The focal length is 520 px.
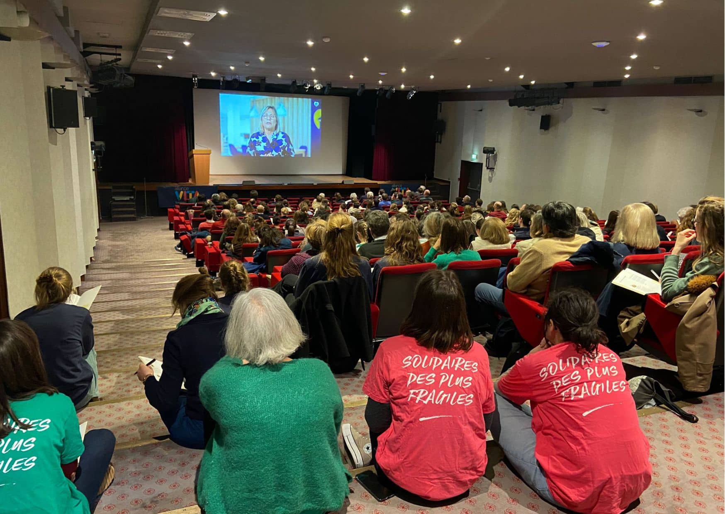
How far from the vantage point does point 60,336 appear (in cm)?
287

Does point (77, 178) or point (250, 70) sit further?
point (250, 70)

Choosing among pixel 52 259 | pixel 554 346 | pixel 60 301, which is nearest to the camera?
pixel 554 346

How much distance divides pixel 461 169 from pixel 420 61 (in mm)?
9390

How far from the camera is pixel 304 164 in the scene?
20578 millimetres

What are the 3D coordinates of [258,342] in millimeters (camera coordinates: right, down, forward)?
(-344, 283, 1722)

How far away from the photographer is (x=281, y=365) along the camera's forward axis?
5.66 feet

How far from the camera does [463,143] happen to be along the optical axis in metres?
19.5

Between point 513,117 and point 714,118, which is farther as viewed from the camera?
point 513,117

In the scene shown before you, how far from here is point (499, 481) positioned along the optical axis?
2.21 meters

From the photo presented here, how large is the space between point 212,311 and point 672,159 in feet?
39.9

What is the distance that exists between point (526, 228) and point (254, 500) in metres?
5.80

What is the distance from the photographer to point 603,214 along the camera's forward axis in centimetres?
1350

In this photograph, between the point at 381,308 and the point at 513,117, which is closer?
the point at 381,308

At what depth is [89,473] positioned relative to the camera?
1939mm

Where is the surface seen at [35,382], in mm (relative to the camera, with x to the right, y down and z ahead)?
(-1054, 405, 1676)

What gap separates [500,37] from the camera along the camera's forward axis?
7.46m

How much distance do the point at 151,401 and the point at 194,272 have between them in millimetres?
6356

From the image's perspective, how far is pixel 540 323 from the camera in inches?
132

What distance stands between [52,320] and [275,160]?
17631mm

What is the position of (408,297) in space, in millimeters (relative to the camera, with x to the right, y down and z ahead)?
(337, 294, 3791)

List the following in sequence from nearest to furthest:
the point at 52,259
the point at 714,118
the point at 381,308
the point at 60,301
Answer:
the point at 60,301, the point at 381,308, the point at 52,259, the point at 714,118

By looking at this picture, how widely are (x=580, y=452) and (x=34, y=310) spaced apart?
287 cm
